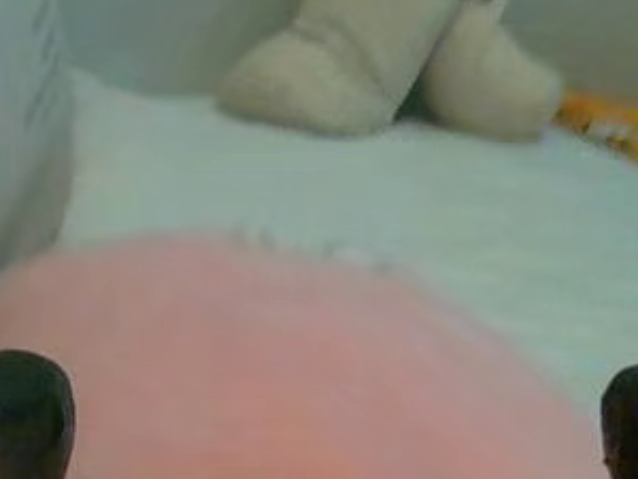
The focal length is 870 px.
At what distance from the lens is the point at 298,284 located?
1.074ft

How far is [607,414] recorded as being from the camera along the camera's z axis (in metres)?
0.107

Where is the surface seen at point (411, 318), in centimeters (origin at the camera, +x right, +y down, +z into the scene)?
(3.3, 2.9, 31.8)

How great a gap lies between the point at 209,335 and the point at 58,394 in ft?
0.610

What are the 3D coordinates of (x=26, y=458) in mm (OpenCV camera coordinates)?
(-30, 22, 86)

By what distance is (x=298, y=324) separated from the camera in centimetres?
29.4

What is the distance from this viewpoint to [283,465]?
217 millimetres

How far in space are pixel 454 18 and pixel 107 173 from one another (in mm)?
591

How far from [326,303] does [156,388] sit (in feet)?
0.277

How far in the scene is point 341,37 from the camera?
1.163 metres

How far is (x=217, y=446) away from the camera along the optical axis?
22.2 centimetres

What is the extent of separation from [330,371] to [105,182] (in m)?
0.594

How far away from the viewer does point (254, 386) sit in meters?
0.252

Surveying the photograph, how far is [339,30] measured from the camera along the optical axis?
3.826 ft

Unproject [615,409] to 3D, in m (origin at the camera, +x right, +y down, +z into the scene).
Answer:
(0.035, 0.020, 0.104)

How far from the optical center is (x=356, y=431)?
23.6 centimetres
